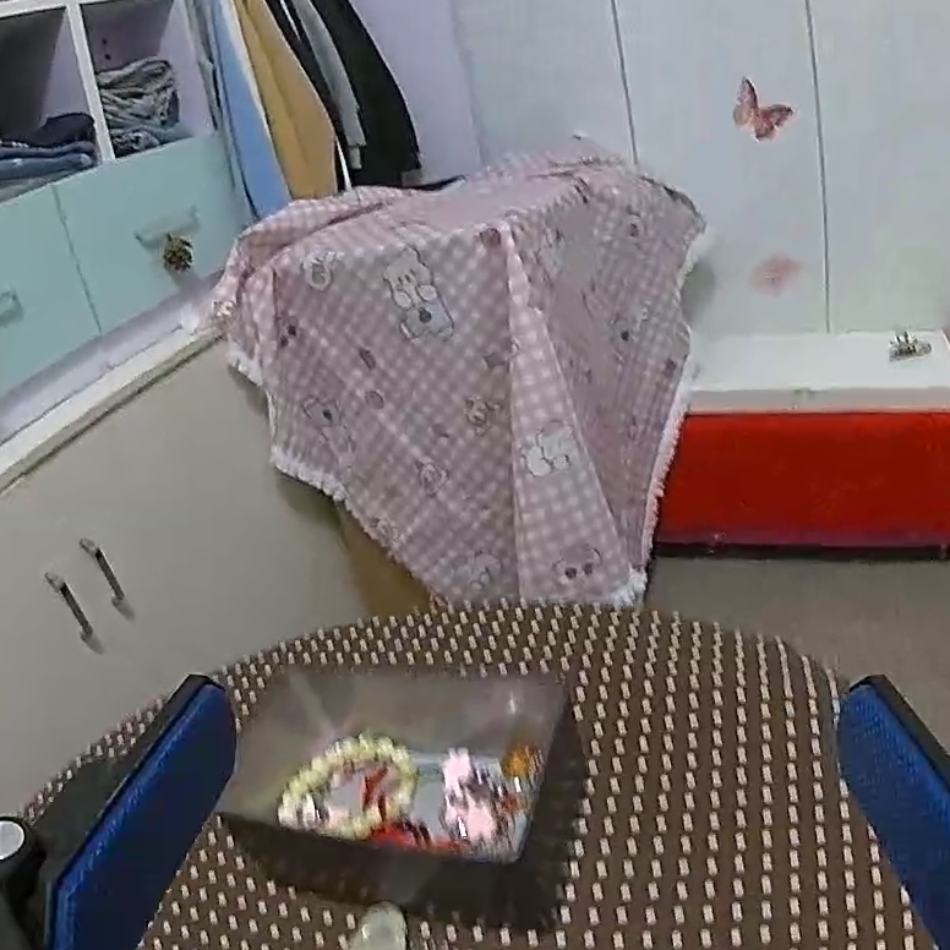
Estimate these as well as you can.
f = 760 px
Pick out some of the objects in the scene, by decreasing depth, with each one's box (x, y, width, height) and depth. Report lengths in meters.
1. pink checkered cloth: [213, 148, 491, 454]; 1.012 m
2. folded jeans: [109, 121, 77, 34]; 1.004 m
3. gray plastic box: [218, 666, 367, 263]; 0.355 m
4. pink toy figurine: [442, 749, 34, 49]; 0.351 m
5. beaded bracelet: [278, 732, 139, 108]; 0.338 m

